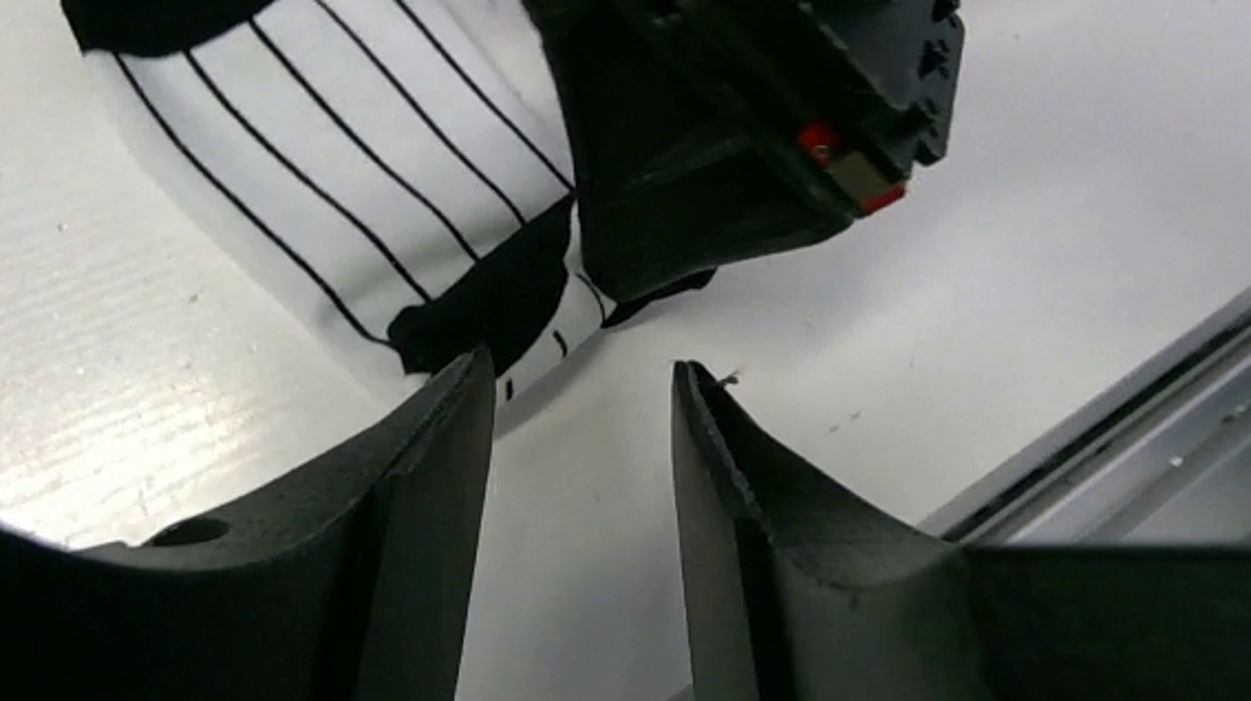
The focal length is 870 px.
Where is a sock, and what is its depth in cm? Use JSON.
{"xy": [296, 87], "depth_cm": 22.5}
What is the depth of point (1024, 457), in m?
0.246
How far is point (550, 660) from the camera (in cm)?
20.0
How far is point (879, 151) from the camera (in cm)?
13.2
